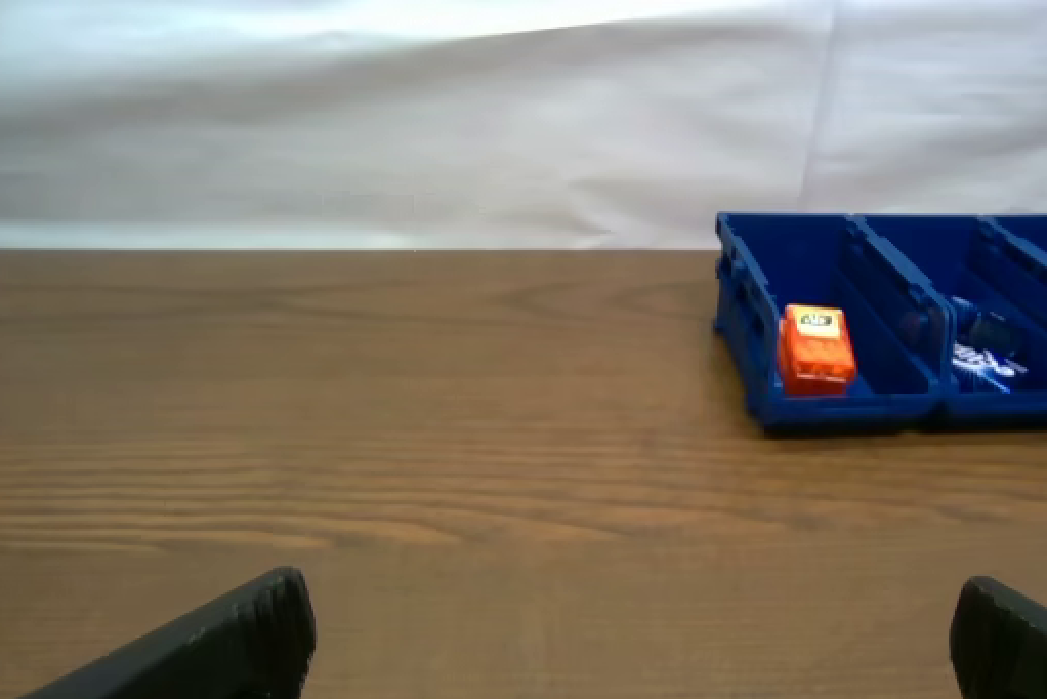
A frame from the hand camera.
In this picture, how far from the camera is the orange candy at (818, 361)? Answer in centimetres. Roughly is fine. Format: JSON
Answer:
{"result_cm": 38}
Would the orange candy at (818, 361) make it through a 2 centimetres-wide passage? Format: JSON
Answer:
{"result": false}
